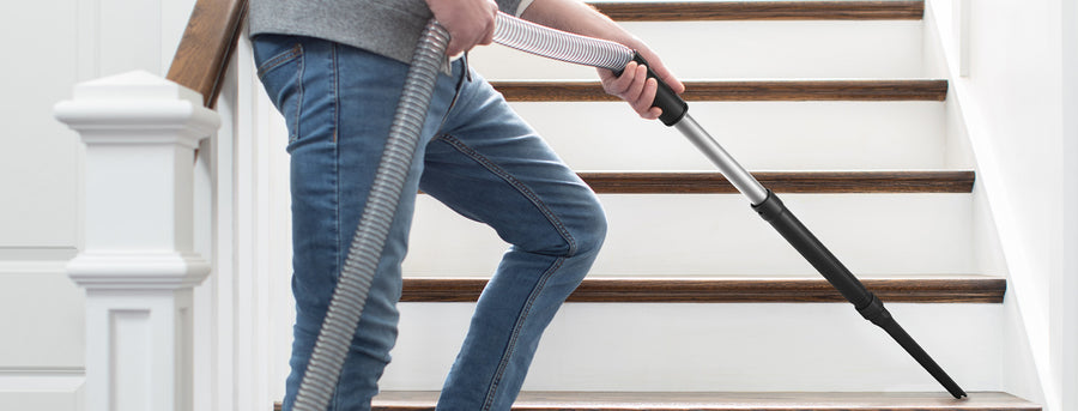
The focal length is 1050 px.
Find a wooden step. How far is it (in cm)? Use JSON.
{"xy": [732, 290], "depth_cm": 185.1}
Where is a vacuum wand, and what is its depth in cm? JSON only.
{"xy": [792, 229], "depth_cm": 166.1}
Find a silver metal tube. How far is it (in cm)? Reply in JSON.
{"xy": [722, 161], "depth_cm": 162.3}
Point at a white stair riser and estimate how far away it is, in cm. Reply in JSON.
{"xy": [718, 346], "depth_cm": 186.9}
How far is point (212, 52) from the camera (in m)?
1.365
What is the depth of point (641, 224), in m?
2.058
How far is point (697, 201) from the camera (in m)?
2.054
